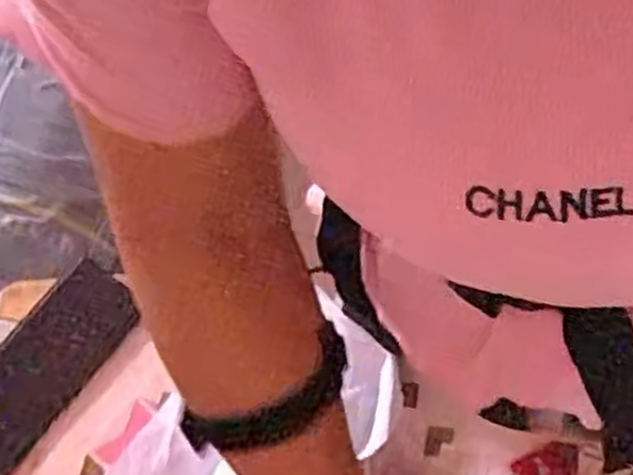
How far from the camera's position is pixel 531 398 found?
16.63 inches

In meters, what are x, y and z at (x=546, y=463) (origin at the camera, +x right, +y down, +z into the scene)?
(0.167, 0.162, 0.603)

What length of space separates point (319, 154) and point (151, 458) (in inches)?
15.43

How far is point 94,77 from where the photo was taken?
0.292 meters

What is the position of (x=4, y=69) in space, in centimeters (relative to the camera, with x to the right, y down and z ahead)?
(-38.9, -21.8, 112.6)

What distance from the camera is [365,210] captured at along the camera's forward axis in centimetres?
30.7

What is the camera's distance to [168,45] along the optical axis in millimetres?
288

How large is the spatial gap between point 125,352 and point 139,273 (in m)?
0.328

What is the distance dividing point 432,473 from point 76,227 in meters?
0.627

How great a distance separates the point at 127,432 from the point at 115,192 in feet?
1.051

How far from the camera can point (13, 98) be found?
3.642 ft

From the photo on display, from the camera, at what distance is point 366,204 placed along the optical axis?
0.306 meters

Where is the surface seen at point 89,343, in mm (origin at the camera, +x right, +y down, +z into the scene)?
(-174, 80, 714)

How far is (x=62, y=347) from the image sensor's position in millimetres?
713

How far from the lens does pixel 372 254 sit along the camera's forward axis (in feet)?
1.381

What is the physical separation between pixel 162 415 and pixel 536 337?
34.2cm

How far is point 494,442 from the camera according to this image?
2.033 ft

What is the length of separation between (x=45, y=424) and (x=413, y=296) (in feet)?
1.289
